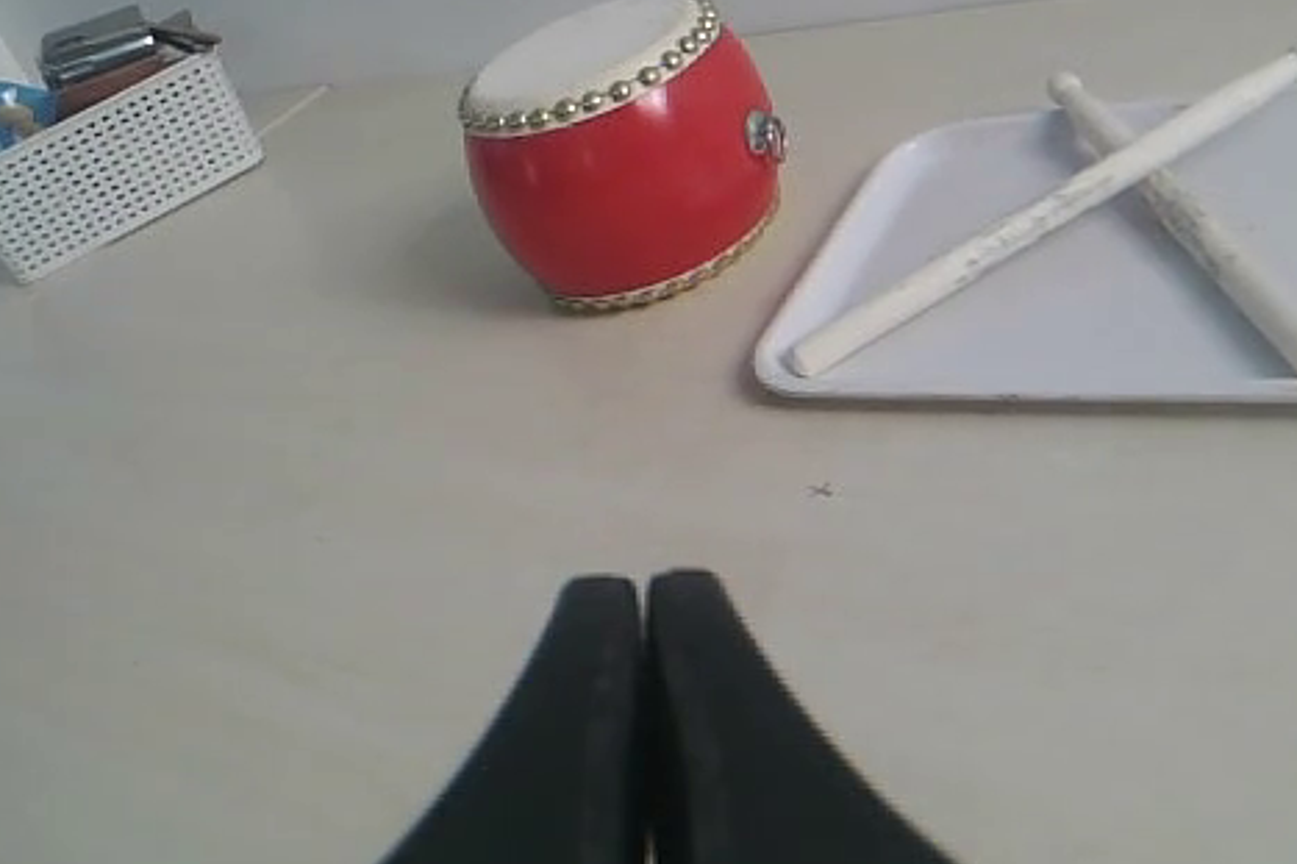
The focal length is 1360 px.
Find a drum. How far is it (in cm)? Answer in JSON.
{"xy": [626, 129], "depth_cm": 56.5}
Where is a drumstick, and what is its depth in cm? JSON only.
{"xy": [1217, 112], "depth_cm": 50.8}
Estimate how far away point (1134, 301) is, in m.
0.48
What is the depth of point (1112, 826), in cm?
32.0
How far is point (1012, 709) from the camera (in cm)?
35.8
